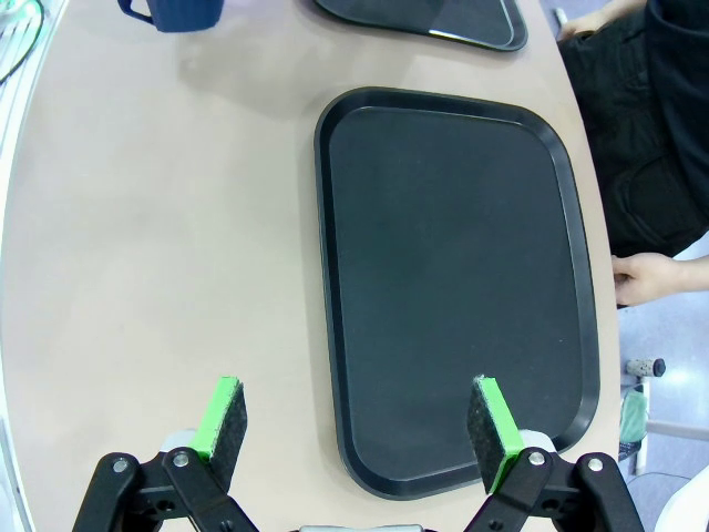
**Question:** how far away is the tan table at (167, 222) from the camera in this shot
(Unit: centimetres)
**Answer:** The depth of the tan table at (167, 222) is 28.2 cm.

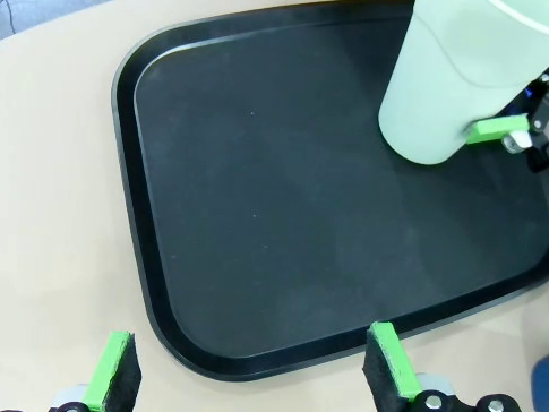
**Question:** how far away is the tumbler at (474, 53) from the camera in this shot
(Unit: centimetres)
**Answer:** The depth of the tumbler at (474, 53) is 17.1 cm.

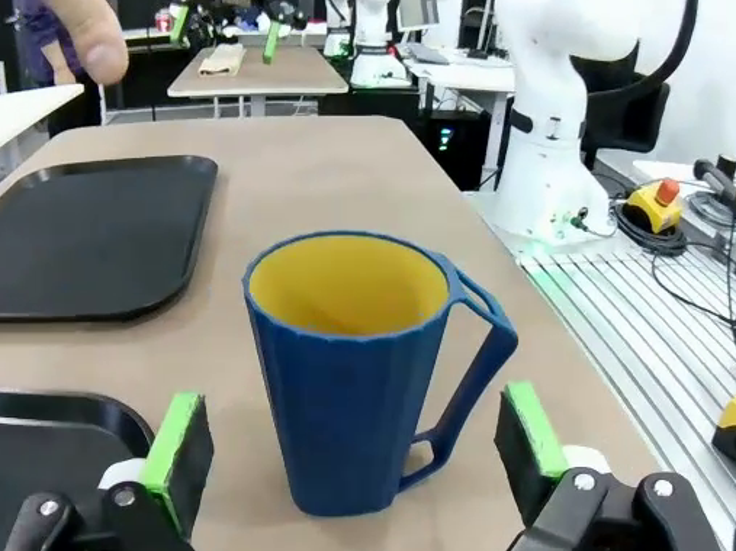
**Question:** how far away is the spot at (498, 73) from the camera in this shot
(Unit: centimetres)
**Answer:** The depth of the spot at (498, 73) is 202.0 cm.

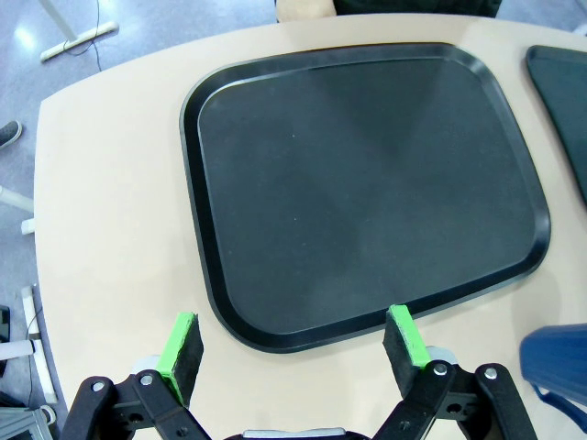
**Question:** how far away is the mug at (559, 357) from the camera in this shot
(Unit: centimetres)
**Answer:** The depth of the mug at (559, 357) is 20.1 cm.

